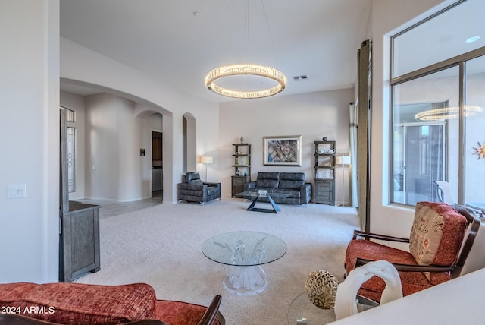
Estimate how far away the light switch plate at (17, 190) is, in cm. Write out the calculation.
Edge pixels: (7, 190), (26, 190)
True size ≈ 15.9 cm
Apparent size = 26 − 7 = 19 px
Focal length ≈ 230 px
Depth = focal length × true size ÷ apparent size = 230 × 15.9 ÷ 19 = 192.5 cm
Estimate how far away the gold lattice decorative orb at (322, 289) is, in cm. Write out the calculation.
Edge pixels: (322, 269), (322, 309)
True size ≈ 24.2 cm
Apparent size = 309 − 269 = 40 px
Depth = focal length × true size ÷ apparent size = 230 × 24.2 ÷ 40 = 139.2 cm
